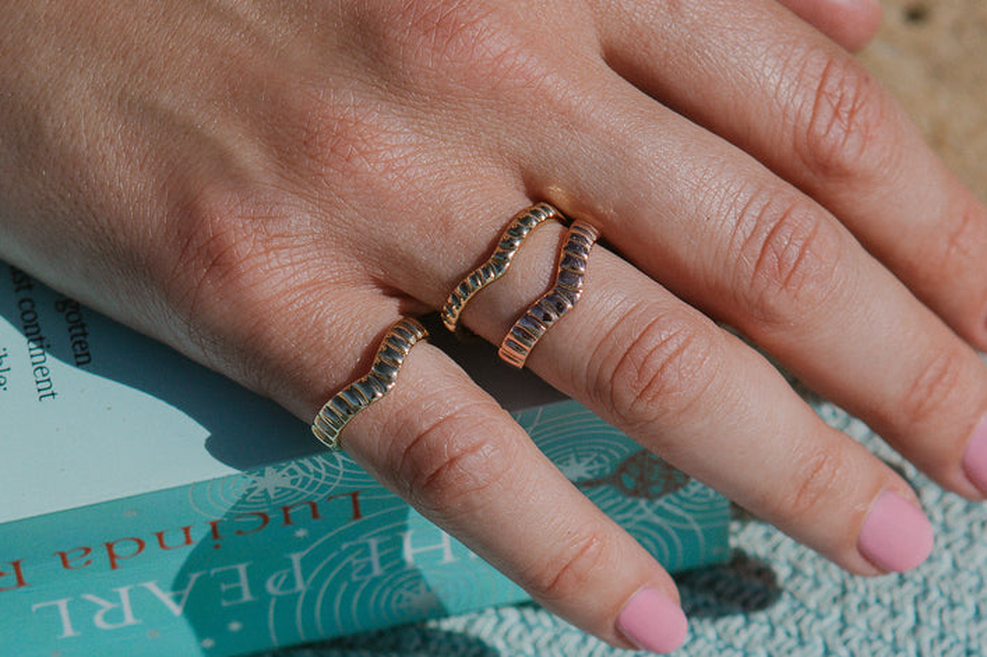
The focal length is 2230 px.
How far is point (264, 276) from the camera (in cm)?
26.2
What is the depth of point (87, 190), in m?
0.269
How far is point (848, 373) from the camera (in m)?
0.274
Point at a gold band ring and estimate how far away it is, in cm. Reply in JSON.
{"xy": [552, 297], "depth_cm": 26.2}
